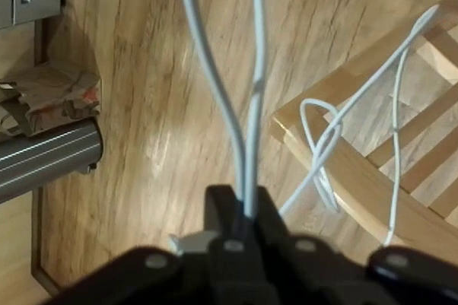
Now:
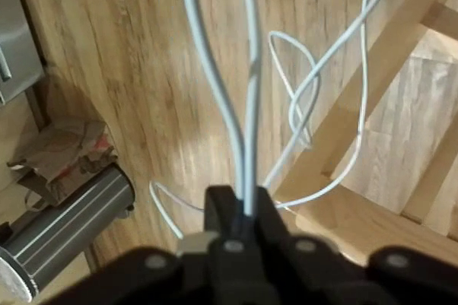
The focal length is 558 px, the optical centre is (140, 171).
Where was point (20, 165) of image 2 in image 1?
[10, 85]
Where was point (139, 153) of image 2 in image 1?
[121, 116]
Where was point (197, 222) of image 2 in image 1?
[151, 197]
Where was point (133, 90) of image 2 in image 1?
[138, 54]
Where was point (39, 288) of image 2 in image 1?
out of view
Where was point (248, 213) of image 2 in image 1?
on the gripper
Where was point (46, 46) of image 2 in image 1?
out of view
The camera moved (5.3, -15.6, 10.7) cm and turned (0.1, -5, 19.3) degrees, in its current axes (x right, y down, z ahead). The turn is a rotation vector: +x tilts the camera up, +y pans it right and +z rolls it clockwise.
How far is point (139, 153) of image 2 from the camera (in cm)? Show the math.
Same point in image 1: (121, 116)
Lens distortion: small
Corrected for the turn = (121, 116) rotated by (-0.1, 5, -19.3) degrees = (152, 118)
Disparity in y = 118 - 153 = -35 px
Pixels from centre = 118 - 171 = -53 px
Depth = (focal length · move down - pixels from centre · move ahead) / disparity = (558 · (-15.6) - (-53) · 10.7) / (-35) = (-8704.8 - (-567.1)) / (-35) = -8137.7 / (-35) = 232.5 cm
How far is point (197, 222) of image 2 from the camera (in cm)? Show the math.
Same point in image 1: (151, 197)
Lens distortion: small
Corrected for the turn = (151, 197) rotated by (-0.1, 5, -19.3) degrees = (207, 185)
Disparity in y = 185 - 222 = -37 px
Pixels from centre = 185 - 171 = 14 px
Depth = (focal length · move down - pixels from centre · move ahead) / disparity = (558 · (-15.6) - 14 · 10.7) / (-37) = (-8704.8 - 149.8) / (-37) = -8854.6 / (-37) = 239.3 cm
